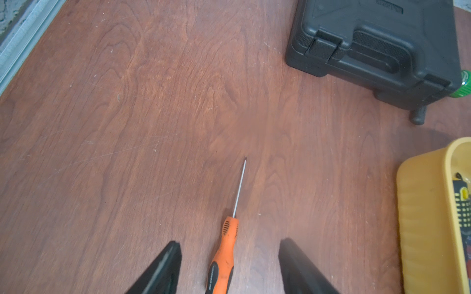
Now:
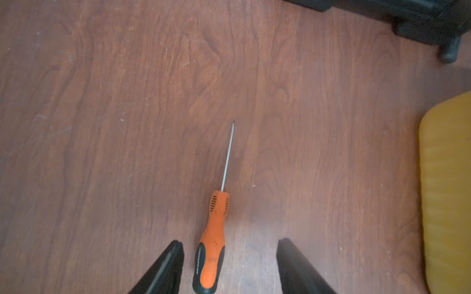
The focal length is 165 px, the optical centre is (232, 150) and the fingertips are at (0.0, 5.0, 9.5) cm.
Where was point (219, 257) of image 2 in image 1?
[229, 275]
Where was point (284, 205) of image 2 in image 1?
[284, 233]
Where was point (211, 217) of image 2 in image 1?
[224, 239]
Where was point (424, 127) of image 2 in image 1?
[400, 175]
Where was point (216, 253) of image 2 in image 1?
[227, 271]
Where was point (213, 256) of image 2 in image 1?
[224, 274]
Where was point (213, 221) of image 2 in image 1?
[226, 243]
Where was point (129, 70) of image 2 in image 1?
[164, 110]
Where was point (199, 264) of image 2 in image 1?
[211, 280]
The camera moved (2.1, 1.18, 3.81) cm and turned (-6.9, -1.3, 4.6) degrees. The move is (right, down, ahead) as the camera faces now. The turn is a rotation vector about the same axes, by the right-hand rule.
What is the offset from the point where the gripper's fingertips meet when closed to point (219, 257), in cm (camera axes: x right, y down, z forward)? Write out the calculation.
Same point in image 1: (229, 275)
Lens distortion: small
With the camera's turn undone = (229, 275) rotated by (6.9, 1.3, -4.6) degrees = (241, 246)
Disparity in x = 241 - 219 = 22 px
Pixels from centre = 241 - 232 = 9 px
Depth = (focal length · move right - pixels from centre · move ahead) / disparity = (165 · 2.1 - 9 · 3.81) / 22 = (346.5 - 34.29) / 22 = 312.21 / 22 = 14.2 cm
Right of the camera ≈ -1.0 cm
Down from the camera ≈ 8.6 cm
From the fingertips = (right, down, depth) - fingertips = (-1.0, 8.6, 14.2) - (0.0, 5.0, 9.5) = (-1.0, 3.6, 4.7) cm
Between the fingers? no
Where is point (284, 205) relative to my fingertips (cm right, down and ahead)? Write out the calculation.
Same point in image 1: (284, 233)
Lens distortion: small
With the camera's turn undone = (284, 233) rotated by (6.9, 1.3, -4.6) degrees = (291, 206)
Disparity in x = 291 - 284 = 7 px, too small to triangulate
Depth by eye ≈ 17.8 cm
Right of the camera ≈ 5.6 cm
Down from the camera ≈ 5.5 cm
From the fingertips = (right, down, depth) - fingertips = (5.6, 5.5, 17.8) - (0.0, 5.0, 9.5) = (5.6, 0.5, 8.3) cm
Between the fingers? no
